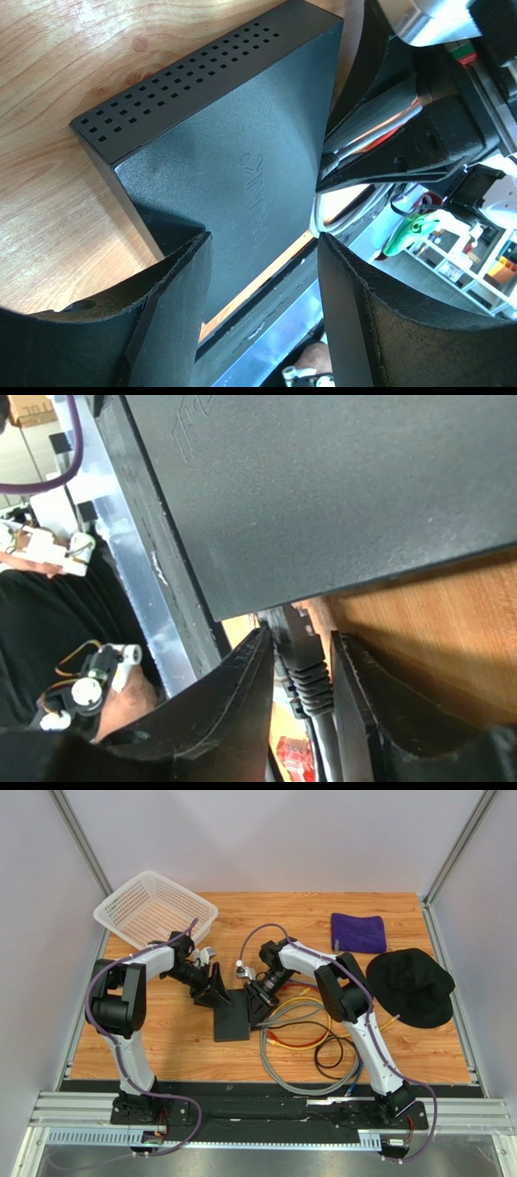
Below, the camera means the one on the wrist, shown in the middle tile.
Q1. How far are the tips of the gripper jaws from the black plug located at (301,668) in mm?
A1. 10 millimetres

